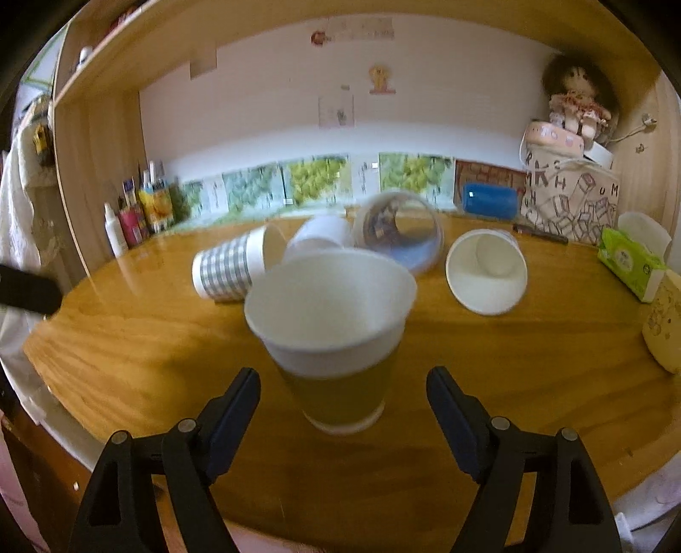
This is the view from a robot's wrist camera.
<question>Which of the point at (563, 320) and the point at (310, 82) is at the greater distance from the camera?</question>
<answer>The point at (310, 82).</answer>
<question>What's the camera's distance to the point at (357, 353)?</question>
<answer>8.5 cm.</answer>
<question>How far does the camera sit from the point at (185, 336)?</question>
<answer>21.1 cm.</answer>
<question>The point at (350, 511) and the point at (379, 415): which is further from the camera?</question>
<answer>The point at (379, 415).</answer>
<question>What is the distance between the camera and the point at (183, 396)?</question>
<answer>15.6 cm.</answer>
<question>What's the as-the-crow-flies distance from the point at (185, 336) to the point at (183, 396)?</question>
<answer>7.3 cm.</answer>
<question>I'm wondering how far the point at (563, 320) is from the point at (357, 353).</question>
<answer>23.4 cm.</answer>
